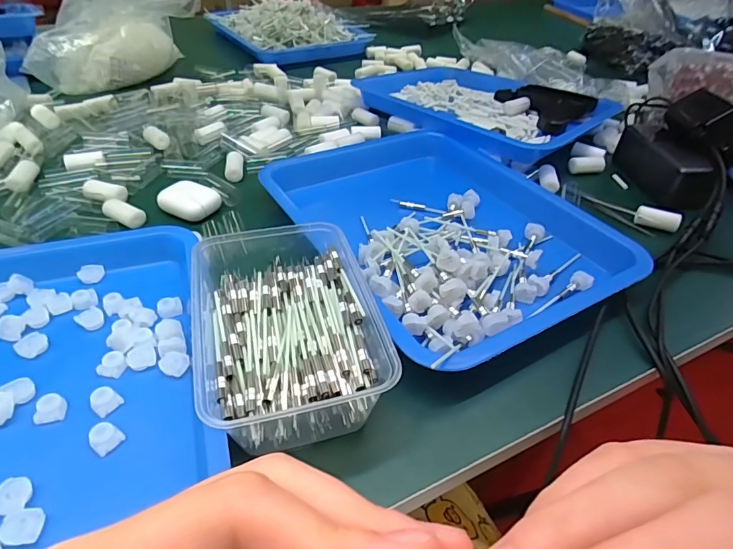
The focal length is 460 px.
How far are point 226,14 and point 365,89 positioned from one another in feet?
1.781

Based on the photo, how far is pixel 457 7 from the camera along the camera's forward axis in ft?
3.887

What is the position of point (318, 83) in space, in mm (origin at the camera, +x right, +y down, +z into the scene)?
(-76, -307, 736)

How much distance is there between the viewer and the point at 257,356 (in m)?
0.304

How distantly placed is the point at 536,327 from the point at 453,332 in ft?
0.203

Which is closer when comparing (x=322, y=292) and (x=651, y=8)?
(x=322, y=292)

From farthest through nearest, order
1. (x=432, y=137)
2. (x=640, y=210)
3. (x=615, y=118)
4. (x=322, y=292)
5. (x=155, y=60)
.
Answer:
(x=155, y=60) > (x=615, y=118) > (x=432, y=137) > (x=640, y=210) > (x=322, y=292)

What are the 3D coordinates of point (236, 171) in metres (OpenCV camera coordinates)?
(-0.152, -0.120, 0.536)

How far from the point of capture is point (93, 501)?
10.24 inches

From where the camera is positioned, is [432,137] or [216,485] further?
[432,137]

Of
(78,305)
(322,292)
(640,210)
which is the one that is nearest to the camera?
(322,292)

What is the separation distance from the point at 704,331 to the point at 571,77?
0.473m

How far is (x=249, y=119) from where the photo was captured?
648 millimetres

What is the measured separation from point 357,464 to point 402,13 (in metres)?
1.159

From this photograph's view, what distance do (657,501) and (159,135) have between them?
58.8 centimetres

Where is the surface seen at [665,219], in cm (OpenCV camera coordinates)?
(31.7, -5.8, 48.5)

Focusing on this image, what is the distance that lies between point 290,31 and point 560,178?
0.634m

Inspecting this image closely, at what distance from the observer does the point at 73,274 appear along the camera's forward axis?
1.290 ft

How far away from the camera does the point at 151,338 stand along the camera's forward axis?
0.340 metres

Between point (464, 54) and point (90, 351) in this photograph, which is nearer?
point (90, 351)

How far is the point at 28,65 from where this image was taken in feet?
2.151

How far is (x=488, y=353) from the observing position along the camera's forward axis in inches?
12.59

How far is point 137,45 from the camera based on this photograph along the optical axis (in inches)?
29.50
